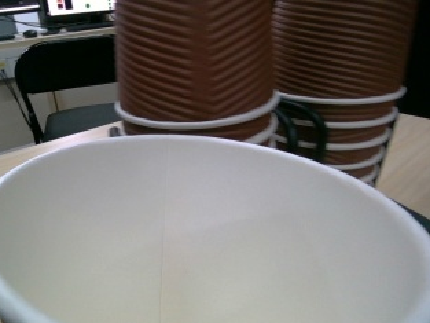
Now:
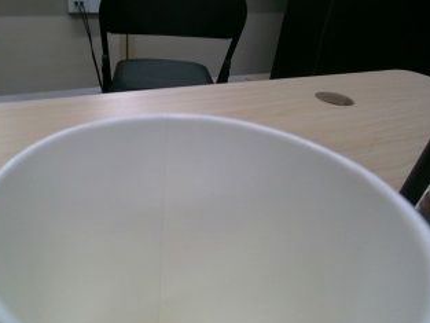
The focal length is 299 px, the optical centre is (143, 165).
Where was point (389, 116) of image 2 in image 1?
hidden
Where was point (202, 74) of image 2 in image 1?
hidden
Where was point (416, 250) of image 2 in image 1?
on the gripper
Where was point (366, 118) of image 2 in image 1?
hidden
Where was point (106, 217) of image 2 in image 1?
out of view
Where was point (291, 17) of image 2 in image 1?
hidden
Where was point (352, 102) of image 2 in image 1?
hidden
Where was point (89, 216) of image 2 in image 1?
out of view
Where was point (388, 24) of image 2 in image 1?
hidden
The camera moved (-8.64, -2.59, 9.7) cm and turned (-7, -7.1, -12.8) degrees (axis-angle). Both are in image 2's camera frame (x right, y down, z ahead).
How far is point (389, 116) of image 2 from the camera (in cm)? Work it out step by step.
Same point in image 1: hidden, so can't triangulate
Depth: about 37.2 cm
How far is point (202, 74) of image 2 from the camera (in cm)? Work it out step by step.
Same point in image 1: hidden, so can't triangulate
Depth: about 115.9 cm
